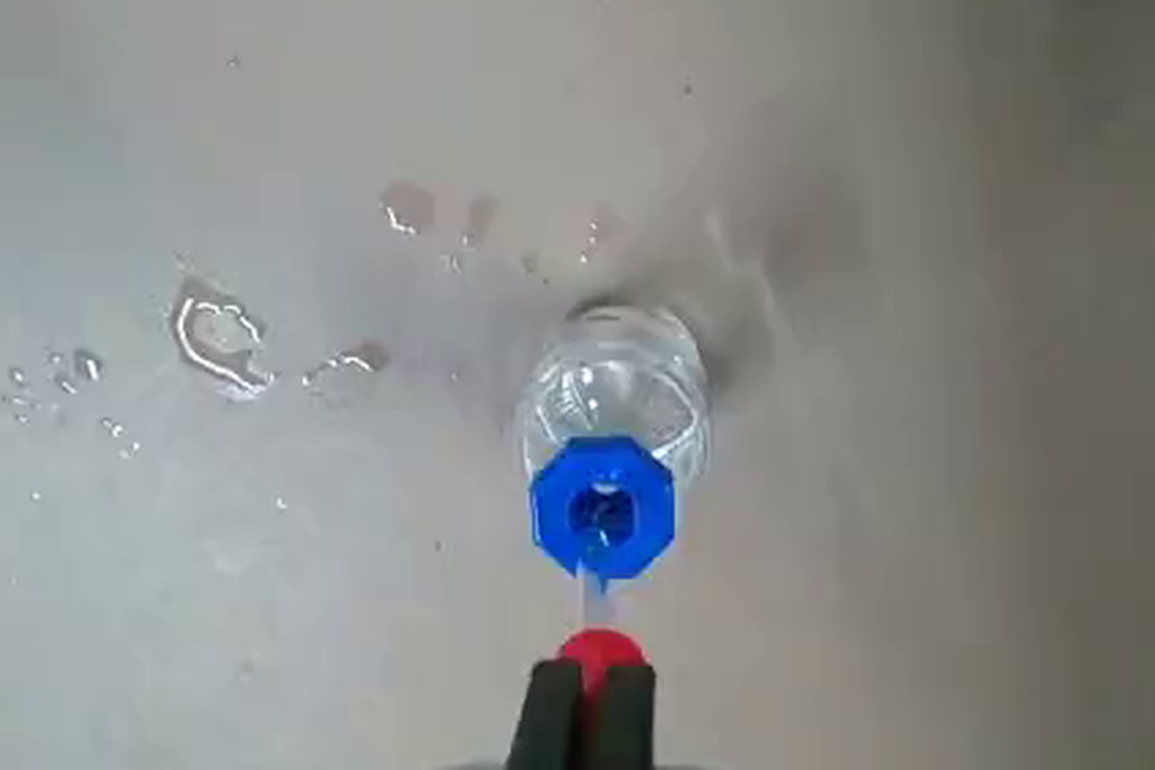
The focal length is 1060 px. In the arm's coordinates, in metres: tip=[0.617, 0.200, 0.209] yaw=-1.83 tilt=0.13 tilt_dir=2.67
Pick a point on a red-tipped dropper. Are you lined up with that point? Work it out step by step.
Red-tipped dropper: at (604, 651)
Where the gripper would land: (632, 471)
Error right in the image ≈ 0.002 m
Error up in the image ≈ 0.012 m (as if seen from straight overhead; perspective puts the point's pixel below the landing spot)
Image right, in the arm's axes = (cos(yaw), sin(yaw)) = (cos(-1.83), sin(-1.83)) = (-0.256, -0.967)
Image up, in the arm's axes = (-sin(yaw), cos(yaw)) = (0.967, -0.256)
Move = error right * image right + error up * image up = 0.002 * (-0.256, -0.967) + 0.012 * (0.967, -0.256) = (0.011, -0.005) m
Target = tip + move = (0.617, 0.200) + (0.011, -0.005) = (0.628, 0.195) m
Length of the move = sqrt(0.011^2 + (-0.005)^2) = 0.012 m
Lined up (within 0.02 m)? 0.012 < 0.02, so yes
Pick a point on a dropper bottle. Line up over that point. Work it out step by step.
Dropper bottle: at (621, 400)
Where the gripper would land: (632, 471)
Error right in the image ≈ -0.005 m
Error up in the image ≈ 0.007 m
Image right, in the arm's axes = (cos(yaw), sin(yaw)) = (cos(-1.83), sin(-1.83)) = (-0.256, -0.967)
Image up, in the arm's axes = (-sin(yaw), cos(yaw)) = (0.967, -0.256)
Move = error right * image right + error up * image up = -0.005 * (-0.256, -0.967) + 0.007 * (0.967, -0.256) = (0.008, 0.003) m
Target = tip + move = (0.617, 0.200) + (0.008, 0.003) = (0.625, 0.203) m
Length of the move = sqrt(0.008^2 + 0.003^2) = 0.009 m
Lined up before moving (within 0.02 m)? 0.009 < 0.02, so yes
